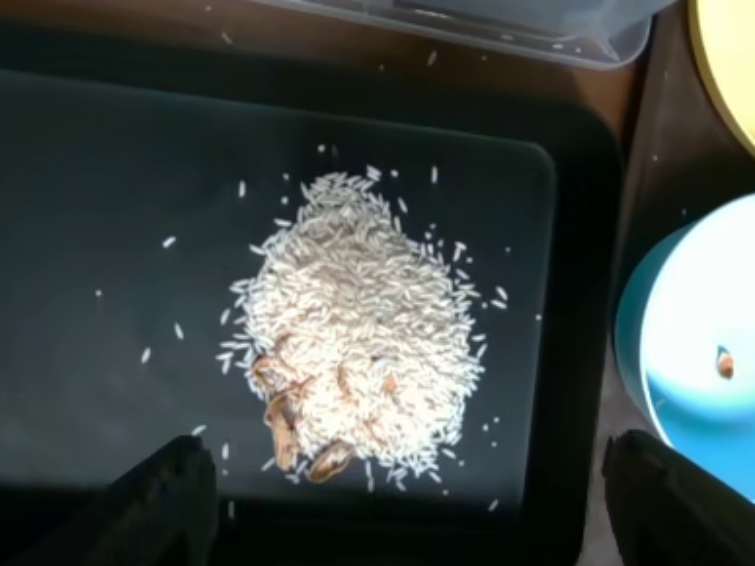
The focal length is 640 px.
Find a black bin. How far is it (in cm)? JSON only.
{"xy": [30, 244], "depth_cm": 24.2}
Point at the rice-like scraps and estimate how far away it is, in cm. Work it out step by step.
Pixel: (359, 332)
Edge pixels: (349, 463), (362, 176)
Apparent span = √((362 − 349)² + (463 − 176)²) = 287 px
Real span ≈ 11.7 cm
Depth = focal length × real span ÷ apparent span = 640 × 11.7 ÷ 287 = 26.1 cm
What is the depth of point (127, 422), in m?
0.25
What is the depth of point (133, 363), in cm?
24.7
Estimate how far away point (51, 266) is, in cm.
24.3
